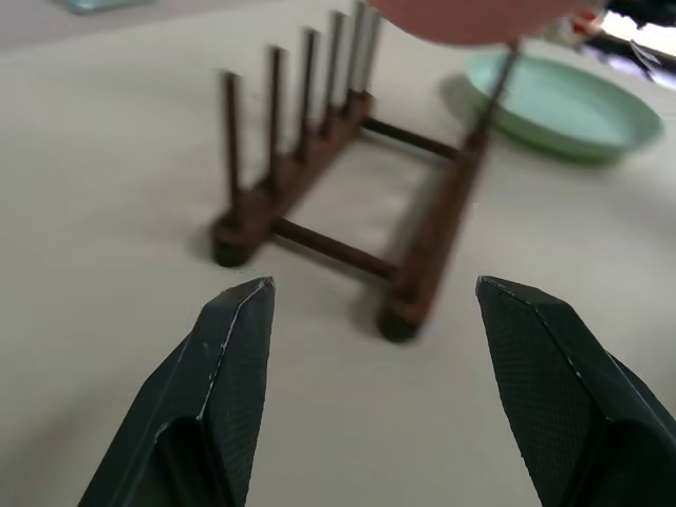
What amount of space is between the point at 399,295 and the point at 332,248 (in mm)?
48

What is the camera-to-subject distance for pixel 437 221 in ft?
0.80

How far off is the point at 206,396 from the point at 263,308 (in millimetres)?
35

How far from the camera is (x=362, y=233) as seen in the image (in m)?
0.25

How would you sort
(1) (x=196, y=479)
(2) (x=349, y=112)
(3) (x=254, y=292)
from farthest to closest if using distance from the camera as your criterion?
1. (2) (x=349, y=112)
2. (3) (x=254, y=292)
3. (1) (x=196, y=479)

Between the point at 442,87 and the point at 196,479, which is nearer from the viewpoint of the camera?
the point at 196,479

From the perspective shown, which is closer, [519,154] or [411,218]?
[411,218]

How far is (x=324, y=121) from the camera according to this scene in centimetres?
29.3

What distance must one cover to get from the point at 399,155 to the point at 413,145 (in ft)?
0.05

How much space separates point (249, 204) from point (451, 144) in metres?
0.19

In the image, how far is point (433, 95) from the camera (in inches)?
15.84

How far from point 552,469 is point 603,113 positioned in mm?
490

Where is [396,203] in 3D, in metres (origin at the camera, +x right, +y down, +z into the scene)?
(0.039, -0.035, 0.282)

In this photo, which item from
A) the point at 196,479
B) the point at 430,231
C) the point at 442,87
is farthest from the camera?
the point at 442,87

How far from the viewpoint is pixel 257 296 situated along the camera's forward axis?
0.09 meters

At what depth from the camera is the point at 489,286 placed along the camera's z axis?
9.7 cm

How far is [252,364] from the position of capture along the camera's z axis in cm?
8.1

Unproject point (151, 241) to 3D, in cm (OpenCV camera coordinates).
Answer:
(-9.9, -0.7, 21.9)

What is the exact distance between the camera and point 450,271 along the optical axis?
0.791 feet

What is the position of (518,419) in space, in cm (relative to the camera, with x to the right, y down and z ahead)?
(3.6, 3.3, 8.2)

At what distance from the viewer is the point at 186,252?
0.22m

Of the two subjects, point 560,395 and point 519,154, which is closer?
point 560,395

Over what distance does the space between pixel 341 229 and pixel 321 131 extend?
8.7cm
